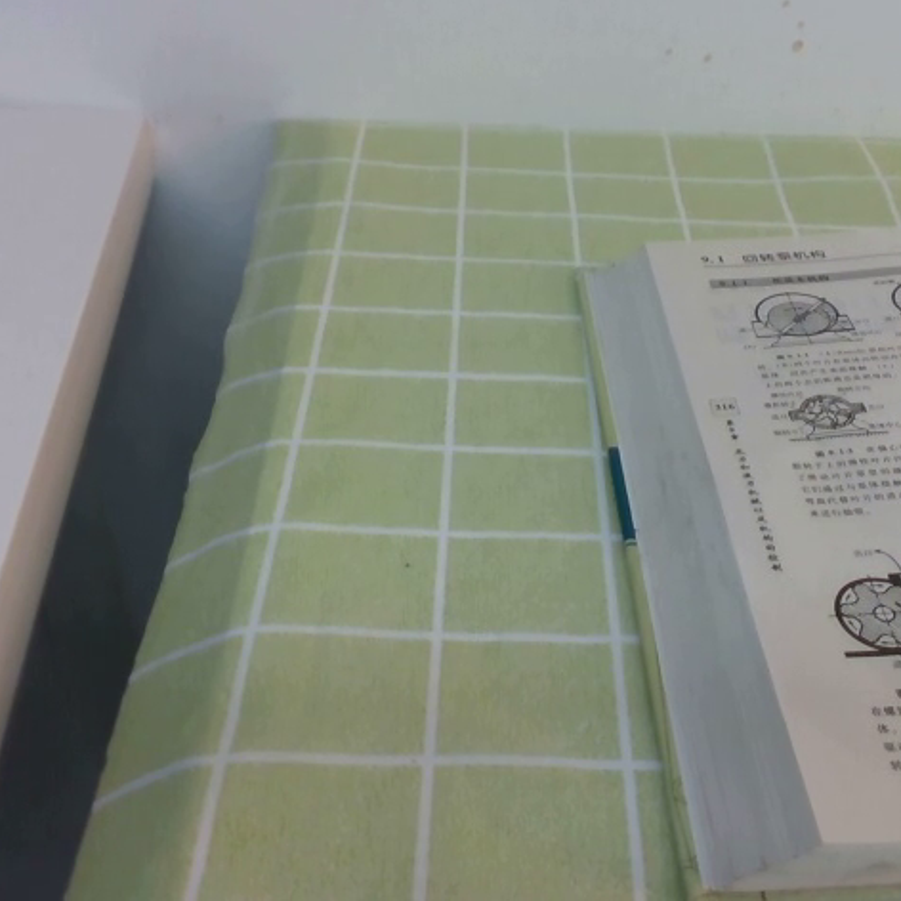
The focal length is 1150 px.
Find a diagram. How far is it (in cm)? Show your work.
Position in the image: (789, 317)
Edge pixels: (754, 318), (846, 318)
Size in pixels = 846 − 754 = 92 px
Physical size ≈ 3.3 cm
Depth = focal length × physical size ÷ size in pixels = 1150 × 3.3 ÷ 92 = 41.2 cm
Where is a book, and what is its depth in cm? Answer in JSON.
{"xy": [898, 447], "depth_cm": 36.0}
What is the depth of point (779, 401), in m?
0.381
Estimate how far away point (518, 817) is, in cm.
27.6
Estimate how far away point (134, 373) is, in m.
0.674
